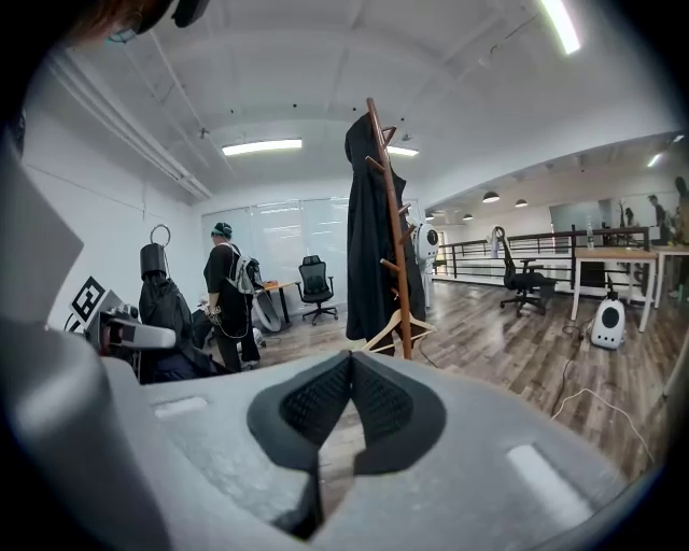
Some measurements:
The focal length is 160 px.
Estimate depth: the coat stand at <398, 258>. In feet, please.
2.0
Depth reading at point <321, 123>? In feet, please.
7.6
Estimate the depth separation of point <435, 206> relative to point <359, 270>. In feet, please.
11.5
Tell me: point <304, 278> or point <430, 196>, which is nearer the camera?
point <304, 278>
i need the depth for point <277, 307>
In feet, please.
9.9
Please report the distance between the lens and point <309, 152>. In feet, please.
10.2
